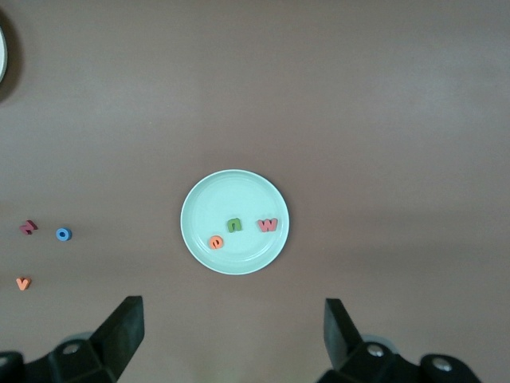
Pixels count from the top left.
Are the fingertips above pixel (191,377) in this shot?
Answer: Yes.
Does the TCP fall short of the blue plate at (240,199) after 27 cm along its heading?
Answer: Yes.
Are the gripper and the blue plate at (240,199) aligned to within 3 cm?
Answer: Yes.
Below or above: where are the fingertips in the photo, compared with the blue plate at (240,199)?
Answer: Below.
